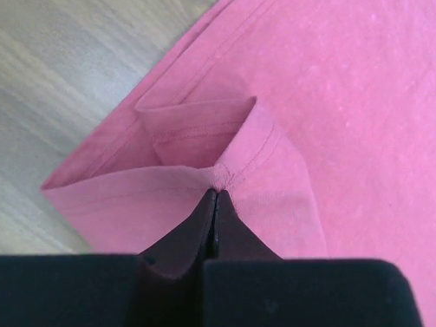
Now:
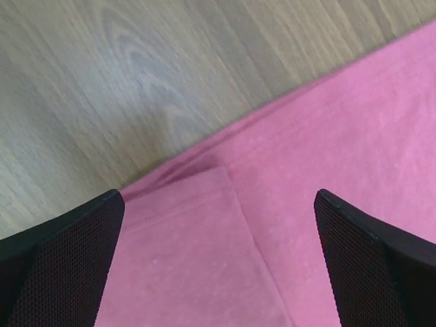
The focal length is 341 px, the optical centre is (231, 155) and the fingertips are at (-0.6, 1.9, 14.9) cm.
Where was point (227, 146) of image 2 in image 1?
[236, 6]
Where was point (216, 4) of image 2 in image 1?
out of view
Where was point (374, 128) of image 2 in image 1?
out of view
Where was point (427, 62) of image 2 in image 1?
out of view
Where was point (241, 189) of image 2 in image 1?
[261, 46]
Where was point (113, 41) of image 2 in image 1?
out of view
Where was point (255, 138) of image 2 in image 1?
out of view
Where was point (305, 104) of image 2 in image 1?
out of view
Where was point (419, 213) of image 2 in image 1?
[434, 38]
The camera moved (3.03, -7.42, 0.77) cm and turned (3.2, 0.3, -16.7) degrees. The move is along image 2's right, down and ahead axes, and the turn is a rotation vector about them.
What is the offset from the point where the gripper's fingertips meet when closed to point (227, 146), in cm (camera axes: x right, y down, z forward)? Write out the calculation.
In image 1: (236, 6)
Lens distortion: small
Corrected for the turn = (236, 6) rotated by (-3.2, -0.3, 16.7) degrees = (273, 35)
Disparity in y = 35 − 146 = -111 px
Pixels from centre = 35 − 155 = -120 px
Depth = (focal length × move down − pixels from centre × move ahead) / disparity = (341 × (-7.42) − (-120) × 0.77) / (-111) = (-2530.22 − (-92.4)) / (-111) = -2437.82 / (-111) = 22.0 cm
Right of the camera = (x − centre x) × depth / focal length = (227 − 231) × 22.0 / 341 = -0.3 cm
Down from the camera = (y − centre y) × depth / focal length = (146 − 155) × 22.0 / 341 = -0.6 cm
From the fingertips = (right, down, depth) − fingertips = (-0.3, -0.6, 22.0) − (-0.6, 1.9, 14.9) = (0.3, -2.5, 7.1) cm
Between the fingers? no
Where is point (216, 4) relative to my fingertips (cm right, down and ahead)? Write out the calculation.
In image 1: out of view, so can't triangulate
Estimated depth ≈ 21.2 cm
Right of the camera = (x − centre x) × depth / focal length = (216 − 231) × 21.2 / 341 = -0.9 cm
Down from the camera = (y − centre y) × depth / focal length = (4 − 155) × 21.2 / 341 = -9.4 cm
From the fingertips = (right, down, depth) − fingertips = (-0.9, -9.4, 21.2) − (-0.6, 1.9, 14.9) = (-0.3, -11.3, 6.3) cm
Between the fingers? no
